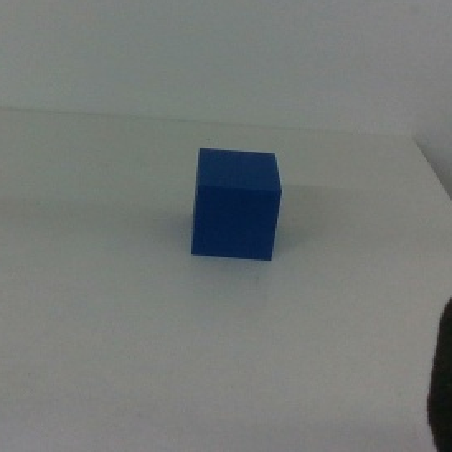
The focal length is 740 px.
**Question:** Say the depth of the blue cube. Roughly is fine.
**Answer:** About 44 cm.

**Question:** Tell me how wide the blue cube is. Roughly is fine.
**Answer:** About 5 cm.

